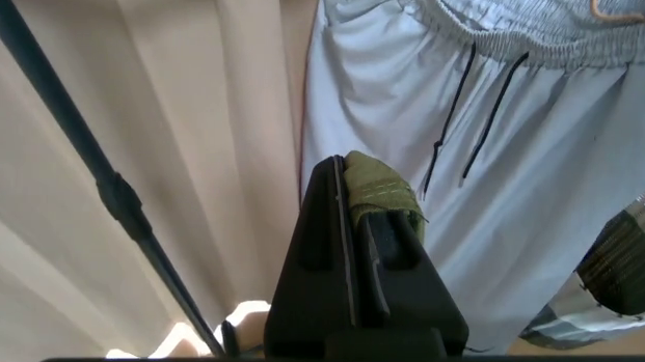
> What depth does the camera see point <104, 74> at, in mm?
Approximately 447 millimeters.
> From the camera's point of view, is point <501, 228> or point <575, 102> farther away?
That would be point <501, 228>.
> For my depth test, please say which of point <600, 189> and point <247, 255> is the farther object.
The more distant is point <247, 255>.
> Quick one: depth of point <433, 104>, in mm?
449 millimeters, roughly.
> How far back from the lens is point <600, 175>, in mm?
The depth is 370 millimeters.
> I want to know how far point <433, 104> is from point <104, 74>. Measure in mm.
I'd say 436 millimeters.
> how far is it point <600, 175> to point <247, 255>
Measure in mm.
The distance is about 759 millimeters.
